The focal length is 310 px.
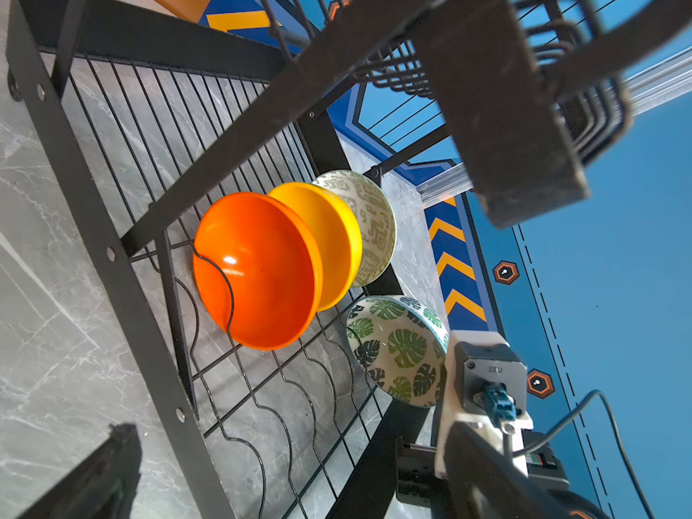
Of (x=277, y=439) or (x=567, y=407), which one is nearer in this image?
(x=277, y=439)

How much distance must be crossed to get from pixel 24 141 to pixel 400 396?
39.8cm

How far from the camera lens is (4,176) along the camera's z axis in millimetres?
170

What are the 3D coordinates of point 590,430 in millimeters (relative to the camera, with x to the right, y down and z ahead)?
(389, 261, 578)

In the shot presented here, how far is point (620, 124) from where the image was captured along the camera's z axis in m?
0.077

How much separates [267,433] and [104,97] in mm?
301

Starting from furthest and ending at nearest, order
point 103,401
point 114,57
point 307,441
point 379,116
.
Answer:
point 379,116, point 307,441, point 114,57, point 103,401

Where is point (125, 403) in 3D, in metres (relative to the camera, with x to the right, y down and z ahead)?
(-0.150, 0.092, 0.192)

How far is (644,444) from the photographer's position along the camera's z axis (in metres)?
0.543

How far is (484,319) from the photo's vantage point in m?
0.701

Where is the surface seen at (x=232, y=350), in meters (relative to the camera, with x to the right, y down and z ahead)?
(-0.099, 0.073, 0.257)

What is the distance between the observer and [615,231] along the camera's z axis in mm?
609

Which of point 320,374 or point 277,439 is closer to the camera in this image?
point 277,439

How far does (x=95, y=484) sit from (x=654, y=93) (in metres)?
0.818

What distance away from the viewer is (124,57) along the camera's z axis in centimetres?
23.3

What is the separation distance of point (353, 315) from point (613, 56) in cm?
32.5

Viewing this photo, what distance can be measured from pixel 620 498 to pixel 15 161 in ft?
2.726

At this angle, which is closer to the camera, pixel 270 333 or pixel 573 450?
pixel 270 333

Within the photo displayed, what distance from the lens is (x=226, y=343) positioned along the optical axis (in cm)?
26.2

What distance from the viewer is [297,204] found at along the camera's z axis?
260 millimetres

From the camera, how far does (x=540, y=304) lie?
2.132 ft

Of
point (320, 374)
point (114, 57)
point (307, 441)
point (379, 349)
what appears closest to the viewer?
point (114, 57)

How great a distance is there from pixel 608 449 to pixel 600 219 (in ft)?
1.148
